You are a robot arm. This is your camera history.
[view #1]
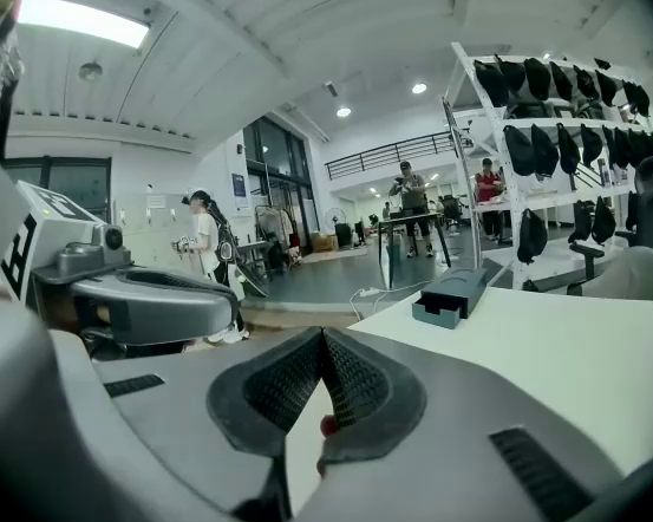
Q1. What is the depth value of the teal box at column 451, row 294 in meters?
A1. approx. 0.45 meters

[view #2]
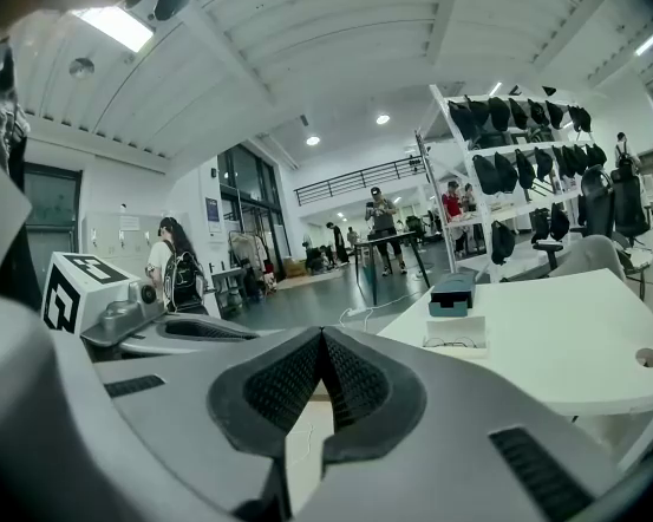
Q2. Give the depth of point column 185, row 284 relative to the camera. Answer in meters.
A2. approx. 1.32 meters

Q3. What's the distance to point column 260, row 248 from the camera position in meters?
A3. approx. 3.74 meters

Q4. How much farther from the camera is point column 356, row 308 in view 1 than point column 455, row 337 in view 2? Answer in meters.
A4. 1.31 meters

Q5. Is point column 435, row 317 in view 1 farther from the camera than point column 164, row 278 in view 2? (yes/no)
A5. no

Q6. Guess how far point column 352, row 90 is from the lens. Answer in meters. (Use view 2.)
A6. approx. 1.45 meters

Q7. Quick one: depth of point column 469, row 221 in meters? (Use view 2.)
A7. approx. 1.07 meters

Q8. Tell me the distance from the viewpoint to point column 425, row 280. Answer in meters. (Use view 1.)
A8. approx. 1.88 meters

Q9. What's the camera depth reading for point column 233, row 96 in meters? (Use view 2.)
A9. approx. 1.27 meters

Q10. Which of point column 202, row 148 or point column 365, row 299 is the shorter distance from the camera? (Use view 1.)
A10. point column 365, row 299

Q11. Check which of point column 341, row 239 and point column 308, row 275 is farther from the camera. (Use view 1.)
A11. point column 341, row 239

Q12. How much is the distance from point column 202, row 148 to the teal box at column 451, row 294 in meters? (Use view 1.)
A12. approx. 3.38 meters

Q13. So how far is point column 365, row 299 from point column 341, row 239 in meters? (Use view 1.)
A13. approx. 3.95 meters

